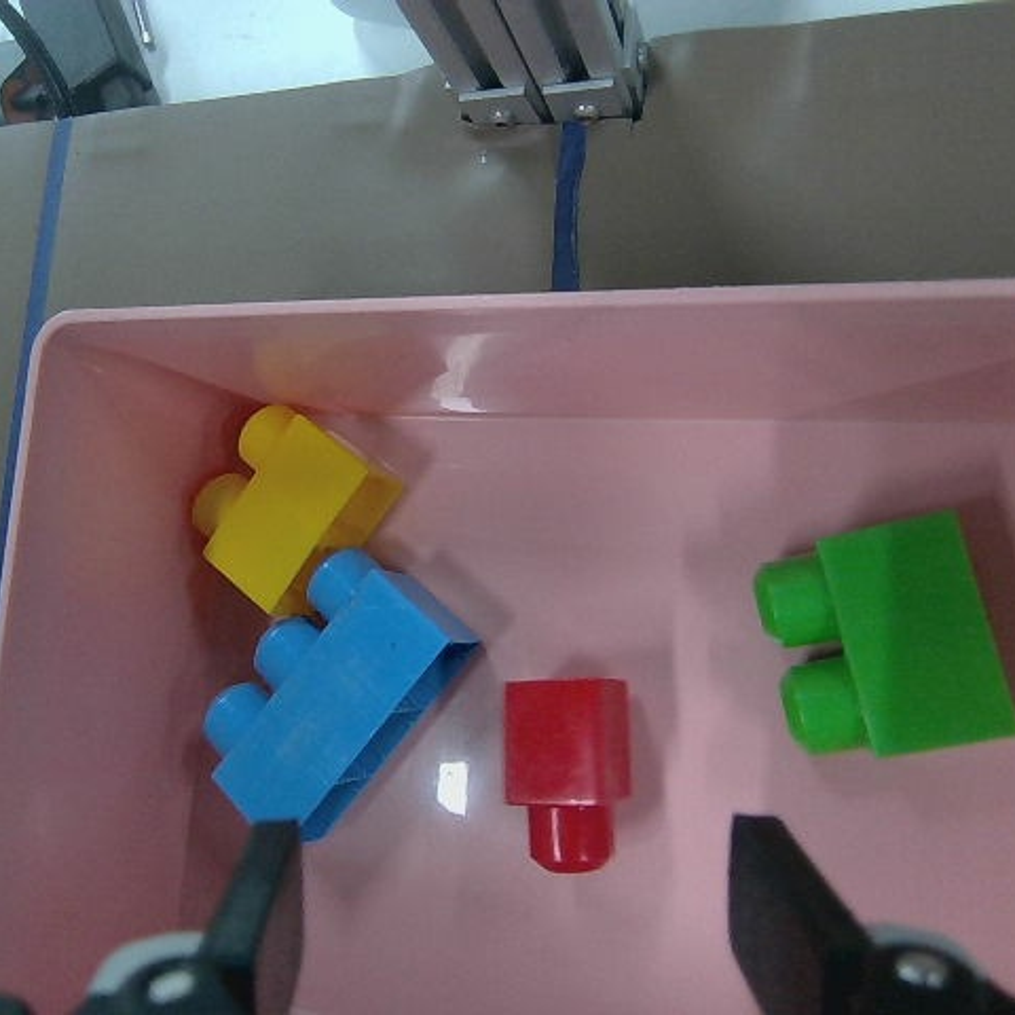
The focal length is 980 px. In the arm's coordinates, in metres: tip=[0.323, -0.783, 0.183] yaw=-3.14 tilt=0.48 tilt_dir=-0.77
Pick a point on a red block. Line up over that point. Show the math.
Red block: pixel (565, 724)
Spot straight below the gripper: (668, 788)
Offset right in the image ~ -0.024 m
Offset up in the image ~ 0.021 m
Image right, in the arm's axes = (cos(yaw), sin(yaw)) = (cos(-3.14), sin(-3.14)) = (-1.000, -0.002)
Image up, in the arm's axes = (-sin(yaw), cos(yaw)) = (0.002, -1.000)
Move = offset right * image right + offset up * image up = -0.024 * (-1.000, -0.002) + 0.021 * (0.002, -1.000) = (0.024, -0.021) m
Goal = tip + move = (0.323, -0.783) + (0.024, -0.021) = (0.347, -0.804) m
Distance to move = sqrt(0.024**2 + (-0.021)**2) = 0.032 m
Already lined up (within 0.02 m)? 0.032 >= 0.02, so no
